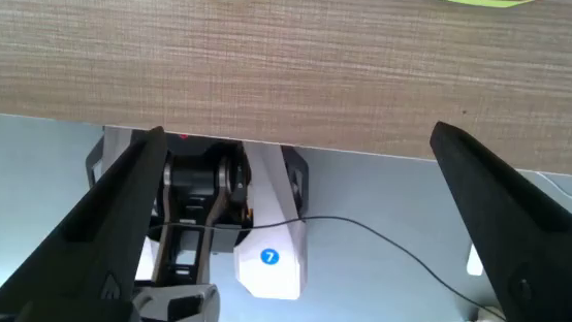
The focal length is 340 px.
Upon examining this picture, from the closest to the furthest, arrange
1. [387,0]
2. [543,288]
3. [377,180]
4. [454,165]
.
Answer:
[543,288] < [454,165] < [387,0] < [377,180]

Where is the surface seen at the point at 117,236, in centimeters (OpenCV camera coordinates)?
(-4.1, 1.9, 8.0)

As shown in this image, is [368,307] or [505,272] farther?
[368,307]

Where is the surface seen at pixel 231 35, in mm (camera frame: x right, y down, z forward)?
(-42, -97, 254)

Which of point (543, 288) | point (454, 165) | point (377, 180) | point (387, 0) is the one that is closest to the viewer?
point (543, 288)

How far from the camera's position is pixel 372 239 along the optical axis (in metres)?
1.102

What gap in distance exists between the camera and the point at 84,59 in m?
0.267

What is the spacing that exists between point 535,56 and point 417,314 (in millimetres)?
1138

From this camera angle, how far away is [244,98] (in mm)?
267

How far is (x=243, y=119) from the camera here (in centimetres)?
27.3

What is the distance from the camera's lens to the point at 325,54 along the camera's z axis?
0.255m

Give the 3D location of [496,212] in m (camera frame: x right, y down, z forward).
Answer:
(0.055, 0.013, 0.091)

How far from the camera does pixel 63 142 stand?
42.87 inches

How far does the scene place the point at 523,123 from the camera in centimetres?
26.3

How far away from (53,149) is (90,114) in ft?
3.386

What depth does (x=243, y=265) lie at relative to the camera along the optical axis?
93.8cm

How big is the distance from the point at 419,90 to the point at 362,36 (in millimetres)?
59

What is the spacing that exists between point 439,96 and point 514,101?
0.182 feet

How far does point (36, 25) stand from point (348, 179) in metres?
0.883

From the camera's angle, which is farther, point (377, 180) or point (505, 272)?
point (377, 180)

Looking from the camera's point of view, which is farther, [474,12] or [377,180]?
[377,180]

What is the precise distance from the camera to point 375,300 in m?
1.169

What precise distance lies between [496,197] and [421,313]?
1265 millimetres
